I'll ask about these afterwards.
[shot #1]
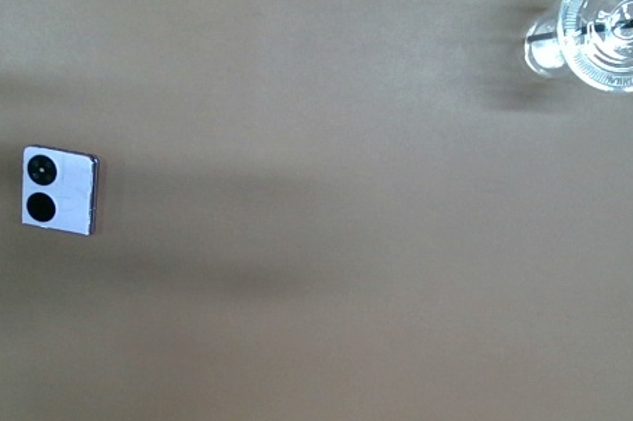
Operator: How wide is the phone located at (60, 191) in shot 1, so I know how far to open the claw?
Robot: ~79 mm
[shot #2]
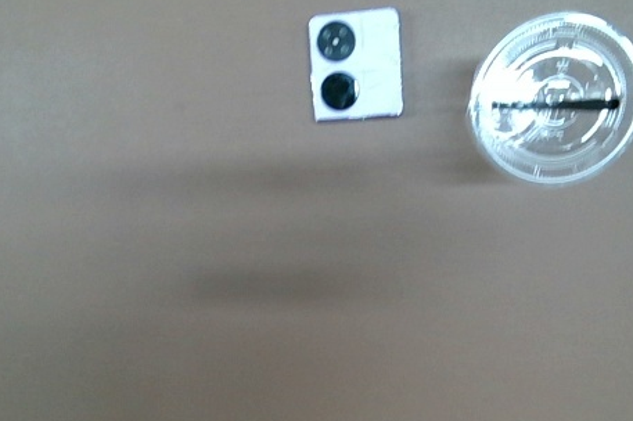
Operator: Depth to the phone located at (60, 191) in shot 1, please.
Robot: ~558 mm
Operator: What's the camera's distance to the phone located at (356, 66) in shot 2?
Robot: ~447 mm
